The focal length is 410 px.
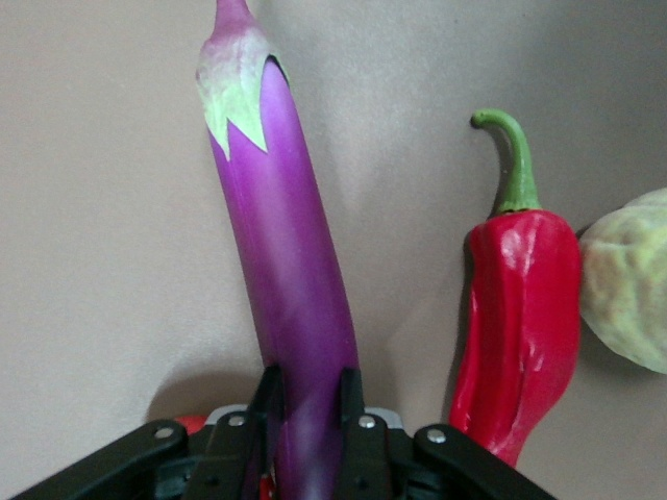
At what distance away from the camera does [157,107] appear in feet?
0.588

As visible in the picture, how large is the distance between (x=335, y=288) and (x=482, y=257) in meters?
0.060

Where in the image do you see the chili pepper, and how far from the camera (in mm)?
(517,332), 149 mm

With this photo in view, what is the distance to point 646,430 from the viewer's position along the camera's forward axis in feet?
0.627

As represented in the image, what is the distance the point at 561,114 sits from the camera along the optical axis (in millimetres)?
180

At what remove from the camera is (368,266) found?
0.184 metres

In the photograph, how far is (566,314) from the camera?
0.151 metres

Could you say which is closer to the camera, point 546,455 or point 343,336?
point 343,336

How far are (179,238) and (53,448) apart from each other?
0.387 feet

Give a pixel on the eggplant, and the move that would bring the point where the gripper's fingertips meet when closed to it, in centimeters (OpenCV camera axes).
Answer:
[291, 301], offset (-0.7, -4.5, -1.3)

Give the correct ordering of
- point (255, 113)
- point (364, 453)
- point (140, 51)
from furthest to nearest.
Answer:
point (140, 51), point (255, 113), point (364, 453)

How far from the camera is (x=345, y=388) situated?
143mm

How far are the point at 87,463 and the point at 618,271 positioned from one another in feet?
0.569

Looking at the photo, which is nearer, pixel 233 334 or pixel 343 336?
pixel 343 336

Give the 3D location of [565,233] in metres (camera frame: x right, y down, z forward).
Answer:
(0.087, -0.008, 0.152)

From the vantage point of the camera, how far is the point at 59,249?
183 millimetres

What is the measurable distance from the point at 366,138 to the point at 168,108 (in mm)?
89

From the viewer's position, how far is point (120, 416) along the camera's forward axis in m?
0.189

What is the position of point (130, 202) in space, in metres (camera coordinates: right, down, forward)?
(-0.093, -0.024, 0.182)
